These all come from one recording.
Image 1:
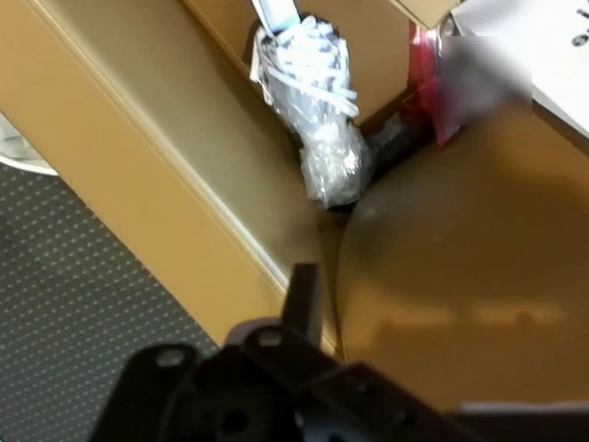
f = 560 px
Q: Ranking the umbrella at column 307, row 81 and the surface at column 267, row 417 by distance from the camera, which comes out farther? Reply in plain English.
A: The umbrella at column 307, row 81 is the more distant one.
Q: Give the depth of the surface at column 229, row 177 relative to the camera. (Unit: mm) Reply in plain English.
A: Somewhere near 545mm.
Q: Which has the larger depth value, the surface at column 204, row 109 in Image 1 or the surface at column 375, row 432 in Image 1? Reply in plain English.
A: Farther: the surface at column 204, row 109 in Image 1
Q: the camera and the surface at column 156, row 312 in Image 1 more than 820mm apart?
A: Yes.
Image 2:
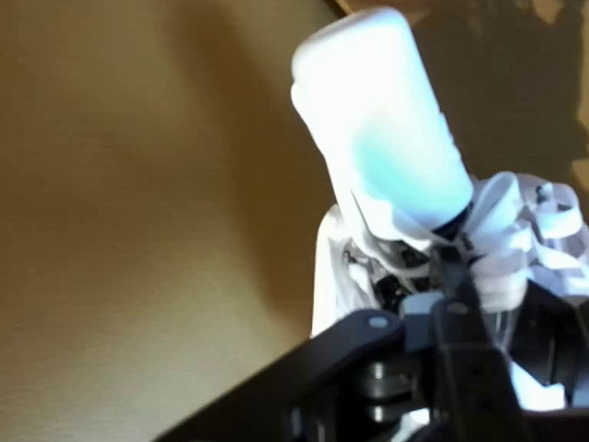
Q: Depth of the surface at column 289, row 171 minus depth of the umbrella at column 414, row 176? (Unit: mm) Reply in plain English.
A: By about 102mm.
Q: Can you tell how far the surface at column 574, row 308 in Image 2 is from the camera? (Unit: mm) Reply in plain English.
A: Around 119mm.
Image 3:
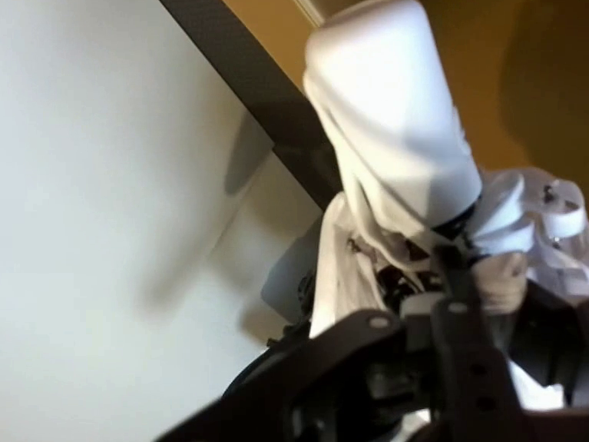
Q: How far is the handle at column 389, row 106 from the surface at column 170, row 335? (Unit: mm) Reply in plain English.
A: About 2092mm apart.
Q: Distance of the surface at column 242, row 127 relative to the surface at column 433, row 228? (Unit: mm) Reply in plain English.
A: About 1973mm.
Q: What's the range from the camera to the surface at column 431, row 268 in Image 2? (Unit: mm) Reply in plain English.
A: Around 155mm.
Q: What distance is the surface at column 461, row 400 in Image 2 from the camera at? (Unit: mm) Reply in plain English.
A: The camera is 87mm from the surface at column 461, row 400 in Image 2.
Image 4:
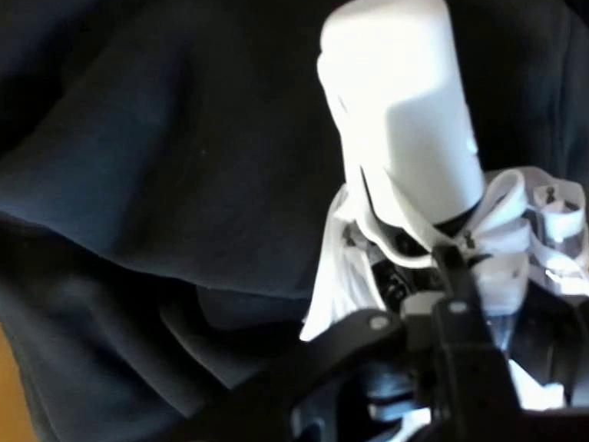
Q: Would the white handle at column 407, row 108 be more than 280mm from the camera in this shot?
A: No.
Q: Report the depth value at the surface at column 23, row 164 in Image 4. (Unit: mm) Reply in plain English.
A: 193mm, roughly.
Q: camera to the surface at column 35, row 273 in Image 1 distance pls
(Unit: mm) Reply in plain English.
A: It's about 1367mm away.
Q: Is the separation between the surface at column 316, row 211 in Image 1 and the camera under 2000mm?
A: Yes.
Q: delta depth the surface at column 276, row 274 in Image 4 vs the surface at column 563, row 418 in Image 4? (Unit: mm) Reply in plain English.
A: 106mm more distance.
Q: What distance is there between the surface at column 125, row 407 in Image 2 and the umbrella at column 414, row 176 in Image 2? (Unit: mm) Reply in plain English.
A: The distance is about 119mm.
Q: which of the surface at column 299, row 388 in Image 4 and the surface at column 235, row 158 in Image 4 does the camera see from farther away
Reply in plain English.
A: I'd go with the surface at column 235, row 158 in Image 4.
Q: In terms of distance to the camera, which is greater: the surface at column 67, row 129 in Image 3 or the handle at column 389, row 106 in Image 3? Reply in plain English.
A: It would be the surface at column 67, row 129 in Image 3.
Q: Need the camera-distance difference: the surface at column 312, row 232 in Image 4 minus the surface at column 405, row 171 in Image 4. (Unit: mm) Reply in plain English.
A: It's 37mm farther away.
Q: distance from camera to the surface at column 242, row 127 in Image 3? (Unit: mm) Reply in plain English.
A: 2093mm from the camera.
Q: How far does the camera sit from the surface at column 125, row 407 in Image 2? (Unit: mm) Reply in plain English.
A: The surface at column 125, row 407 in Image 2 sits about 189mm away.
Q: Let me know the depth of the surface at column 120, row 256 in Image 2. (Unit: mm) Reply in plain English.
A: The depth is 199mm.
